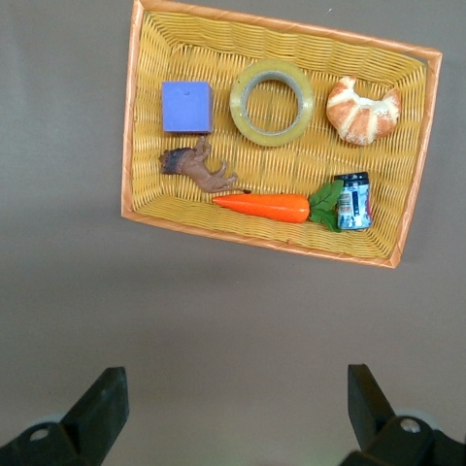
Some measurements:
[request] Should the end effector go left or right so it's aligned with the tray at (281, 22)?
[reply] Right.
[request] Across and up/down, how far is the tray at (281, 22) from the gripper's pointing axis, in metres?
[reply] 0.036 m to the right and 0.285 m up.
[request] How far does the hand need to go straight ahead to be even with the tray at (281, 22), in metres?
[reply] 0.332 m.
